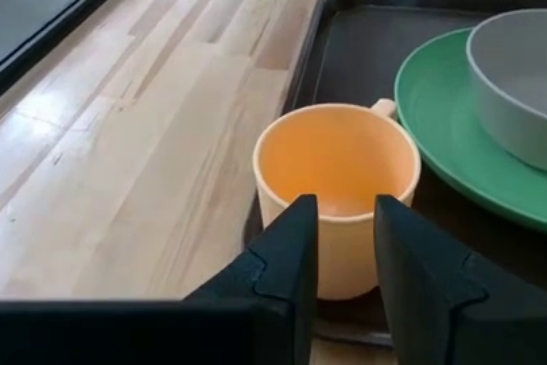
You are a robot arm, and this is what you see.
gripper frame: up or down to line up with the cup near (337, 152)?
down
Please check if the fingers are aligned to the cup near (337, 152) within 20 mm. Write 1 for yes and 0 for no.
0
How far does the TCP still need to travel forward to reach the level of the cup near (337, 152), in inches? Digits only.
6.2
